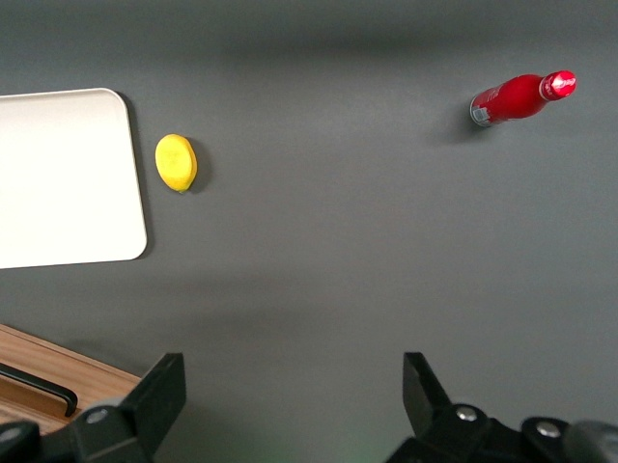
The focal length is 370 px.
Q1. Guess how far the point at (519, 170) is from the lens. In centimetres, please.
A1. 59.2 centimetres

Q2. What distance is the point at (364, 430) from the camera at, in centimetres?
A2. 67.3 centimetres

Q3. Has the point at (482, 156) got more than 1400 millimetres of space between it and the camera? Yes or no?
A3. no

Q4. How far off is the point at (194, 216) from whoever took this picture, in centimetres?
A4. 60.5 centimetres

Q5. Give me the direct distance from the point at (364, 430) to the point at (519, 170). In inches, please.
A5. 20.7 inches

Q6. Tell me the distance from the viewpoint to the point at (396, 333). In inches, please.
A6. 25.2 inches

